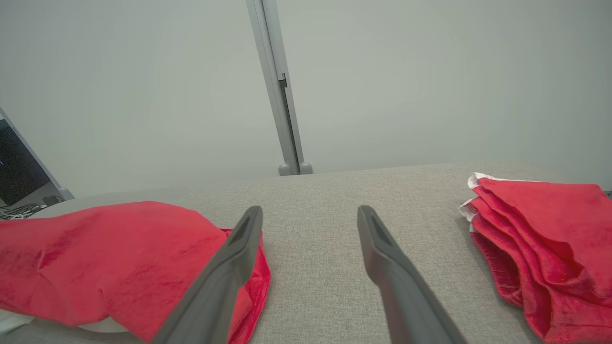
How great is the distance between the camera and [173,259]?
202 mm

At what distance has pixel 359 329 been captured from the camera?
184 mm

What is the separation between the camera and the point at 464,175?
0.357 m

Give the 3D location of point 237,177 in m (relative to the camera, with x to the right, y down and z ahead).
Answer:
(-0.235, -0.048, 0.823)

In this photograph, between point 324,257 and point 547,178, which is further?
point 547,178

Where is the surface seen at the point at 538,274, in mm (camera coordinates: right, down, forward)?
(166, 59, 160)

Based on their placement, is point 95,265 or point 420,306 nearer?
point 420,306

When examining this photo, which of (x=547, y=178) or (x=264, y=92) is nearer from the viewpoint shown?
(x=547, y=178)

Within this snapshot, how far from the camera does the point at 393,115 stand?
641 mm

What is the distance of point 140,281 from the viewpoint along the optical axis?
0.182 metres

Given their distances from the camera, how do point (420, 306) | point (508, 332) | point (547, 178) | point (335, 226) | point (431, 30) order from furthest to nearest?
point (431, 30), point (547, 178), point (335, 226), point (508, 332), point (420, 306)

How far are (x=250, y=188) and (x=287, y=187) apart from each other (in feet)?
0.226

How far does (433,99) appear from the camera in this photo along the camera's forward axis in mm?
603

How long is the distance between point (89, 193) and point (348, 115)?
3.559ft

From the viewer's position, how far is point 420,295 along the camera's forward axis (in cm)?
6.5

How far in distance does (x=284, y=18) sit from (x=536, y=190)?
592 millimetres

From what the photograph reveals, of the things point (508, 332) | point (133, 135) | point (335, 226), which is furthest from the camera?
point (133, 135)

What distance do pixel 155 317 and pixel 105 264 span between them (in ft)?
0.222

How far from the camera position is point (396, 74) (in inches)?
22.96

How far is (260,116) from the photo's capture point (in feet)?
2.279

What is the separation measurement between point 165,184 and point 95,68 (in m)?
0.408

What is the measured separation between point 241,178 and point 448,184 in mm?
644

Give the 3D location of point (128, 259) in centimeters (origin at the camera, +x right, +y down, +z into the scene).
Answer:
(-14.7, 5.7, 19.5)
